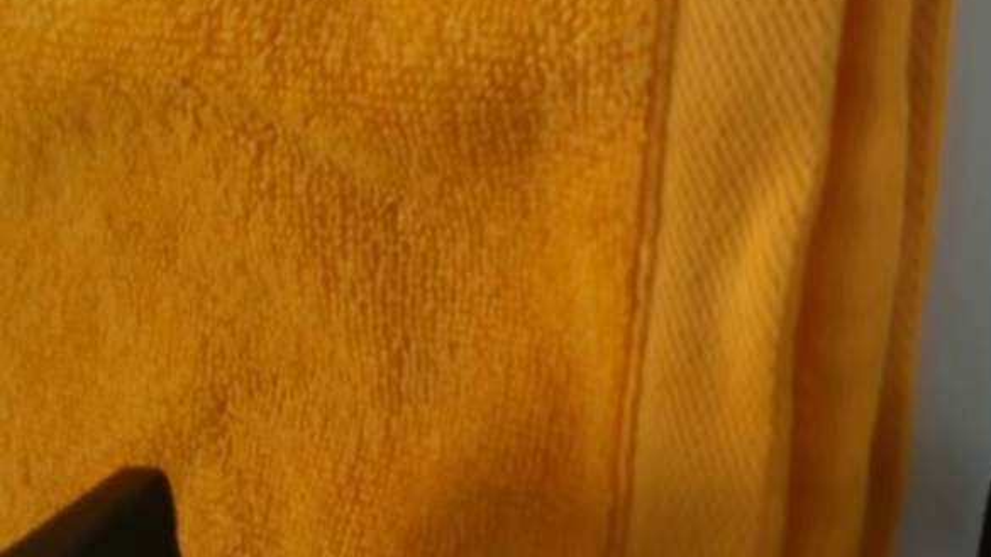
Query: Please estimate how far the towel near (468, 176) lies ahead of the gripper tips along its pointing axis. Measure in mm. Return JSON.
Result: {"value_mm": 21}
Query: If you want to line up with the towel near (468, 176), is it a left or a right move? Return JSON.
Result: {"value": "left"}
